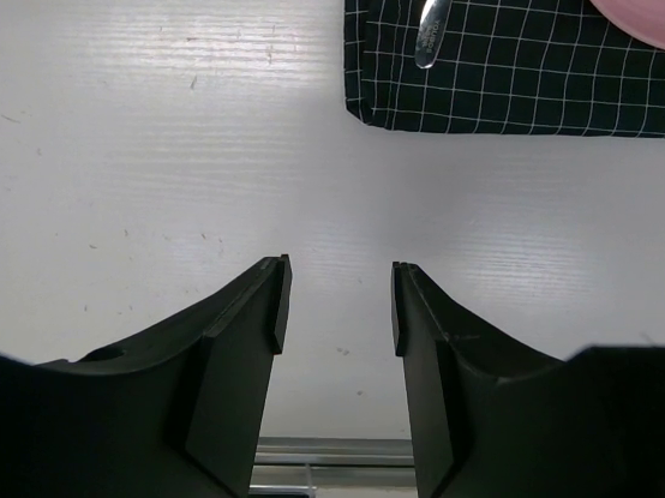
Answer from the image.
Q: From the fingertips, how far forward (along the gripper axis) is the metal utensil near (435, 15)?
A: 7.1 in
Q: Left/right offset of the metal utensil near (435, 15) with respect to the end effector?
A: 2.0 in right
